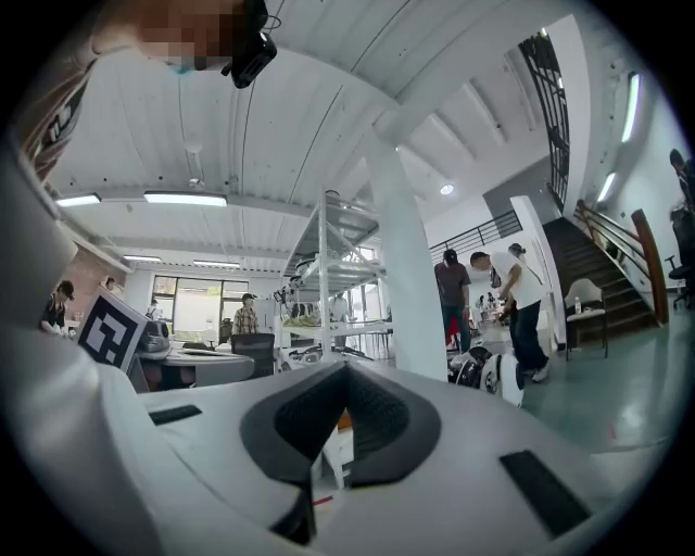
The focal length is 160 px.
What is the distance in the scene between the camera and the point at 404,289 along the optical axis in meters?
0.90

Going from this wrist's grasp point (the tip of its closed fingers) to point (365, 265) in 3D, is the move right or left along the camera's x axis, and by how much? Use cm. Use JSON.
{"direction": "right", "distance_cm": 13.3}

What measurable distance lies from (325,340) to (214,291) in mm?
5292

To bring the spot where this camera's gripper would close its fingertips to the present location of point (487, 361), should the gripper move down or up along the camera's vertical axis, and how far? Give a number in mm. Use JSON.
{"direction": "down", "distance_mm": 469}

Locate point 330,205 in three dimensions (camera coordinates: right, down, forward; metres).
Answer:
(-0.104, -0.471, 1.029)

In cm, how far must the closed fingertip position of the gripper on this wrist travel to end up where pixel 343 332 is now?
76.3

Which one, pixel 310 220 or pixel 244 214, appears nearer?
pixel 310 220

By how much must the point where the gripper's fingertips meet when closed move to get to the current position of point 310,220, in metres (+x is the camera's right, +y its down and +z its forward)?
(-0.255, -0.456, 1.023)

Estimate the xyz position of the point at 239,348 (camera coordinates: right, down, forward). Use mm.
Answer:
(-1094, 729, 1425)

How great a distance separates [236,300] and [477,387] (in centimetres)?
574.2

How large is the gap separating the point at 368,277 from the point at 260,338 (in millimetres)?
1273

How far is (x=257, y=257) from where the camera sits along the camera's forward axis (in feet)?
11.25

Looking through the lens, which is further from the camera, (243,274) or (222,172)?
(243,274)

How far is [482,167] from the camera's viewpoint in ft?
12.56

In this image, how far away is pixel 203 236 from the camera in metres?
2.59

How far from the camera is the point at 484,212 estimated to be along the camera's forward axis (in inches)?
160.67

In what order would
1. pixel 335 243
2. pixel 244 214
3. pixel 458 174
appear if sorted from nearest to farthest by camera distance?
pixel 335 243
pixel 244 214
pixel 458 174

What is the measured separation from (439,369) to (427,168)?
529.8 cm

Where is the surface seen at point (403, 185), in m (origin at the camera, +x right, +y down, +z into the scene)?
(0.427, -0.688, 1.097)

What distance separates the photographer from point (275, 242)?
3.25 m

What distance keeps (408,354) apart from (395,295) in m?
0.34

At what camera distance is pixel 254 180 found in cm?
168.3

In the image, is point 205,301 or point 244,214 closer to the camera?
point 244,214

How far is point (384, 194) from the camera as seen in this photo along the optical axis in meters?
1.09

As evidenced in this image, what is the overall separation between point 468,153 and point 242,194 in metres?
6.08

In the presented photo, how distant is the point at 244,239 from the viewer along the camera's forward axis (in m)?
2.97

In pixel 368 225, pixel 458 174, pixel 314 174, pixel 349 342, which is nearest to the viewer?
pixel 368 225
